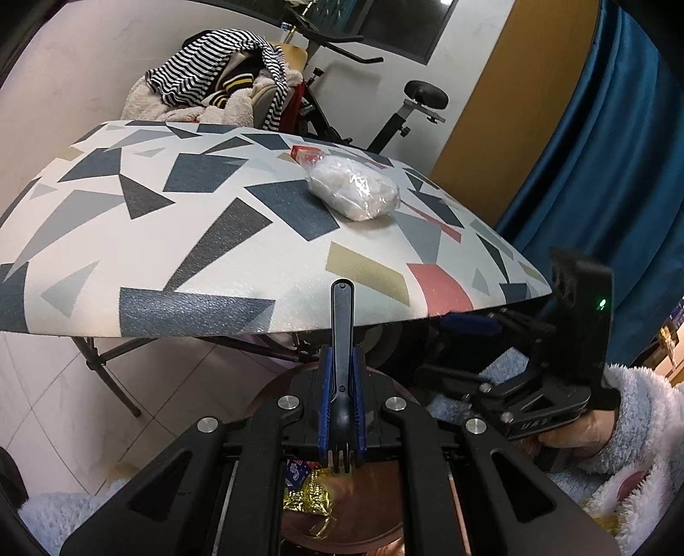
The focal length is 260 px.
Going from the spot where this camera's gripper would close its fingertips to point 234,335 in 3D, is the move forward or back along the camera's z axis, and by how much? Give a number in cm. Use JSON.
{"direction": "forward", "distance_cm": 3.8}

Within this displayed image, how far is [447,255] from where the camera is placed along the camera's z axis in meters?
0.35

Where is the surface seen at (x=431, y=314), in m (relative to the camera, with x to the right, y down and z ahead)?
(0.094, 0.032, 0.259)

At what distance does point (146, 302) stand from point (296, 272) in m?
0.12

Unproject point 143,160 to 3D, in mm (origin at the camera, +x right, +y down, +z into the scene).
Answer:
(-293, -185, 278)

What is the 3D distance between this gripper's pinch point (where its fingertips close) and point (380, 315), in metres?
0.10

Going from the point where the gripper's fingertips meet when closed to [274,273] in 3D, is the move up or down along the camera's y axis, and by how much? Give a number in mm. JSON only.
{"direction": "up", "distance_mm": 43}

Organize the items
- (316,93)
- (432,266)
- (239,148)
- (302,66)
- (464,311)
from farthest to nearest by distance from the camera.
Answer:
(316,93)
(302,66)
(239,148)
(432,266)
(464,311)

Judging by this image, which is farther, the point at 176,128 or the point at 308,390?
the point at 176,128

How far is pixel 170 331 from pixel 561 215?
2.348 feet

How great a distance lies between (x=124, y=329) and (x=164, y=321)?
32mm

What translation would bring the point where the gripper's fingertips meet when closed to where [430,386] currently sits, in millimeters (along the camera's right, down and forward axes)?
(61, 34, 29)

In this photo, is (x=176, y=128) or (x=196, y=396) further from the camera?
(x=196, y=396)

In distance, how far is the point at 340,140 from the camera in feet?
3.13

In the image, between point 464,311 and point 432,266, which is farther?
point 432,266

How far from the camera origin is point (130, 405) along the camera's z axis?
38.9 cm

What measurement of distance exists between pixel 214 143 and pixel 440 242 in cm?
43.3

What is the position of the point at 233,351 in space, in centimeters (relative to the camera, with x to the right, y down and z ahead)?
(-29.1, 18.4, 66.2)

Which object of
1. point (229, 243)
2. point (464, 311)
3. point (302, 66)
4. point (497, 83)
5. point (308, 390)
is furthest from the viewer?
point (302, 66)

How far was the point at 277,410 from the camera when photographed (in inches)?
2.91

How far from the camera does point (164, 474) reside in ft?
0.14

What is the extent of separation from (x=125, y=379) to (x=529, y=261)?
3.515 ft

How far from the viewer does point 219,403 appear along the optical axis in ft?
1.78

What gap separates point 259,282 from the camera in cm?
19.7

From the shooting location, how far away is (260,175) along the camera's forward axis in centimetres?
34.1

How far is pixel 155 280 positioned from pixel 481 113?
0.92m

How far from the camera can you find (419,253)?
0.32m
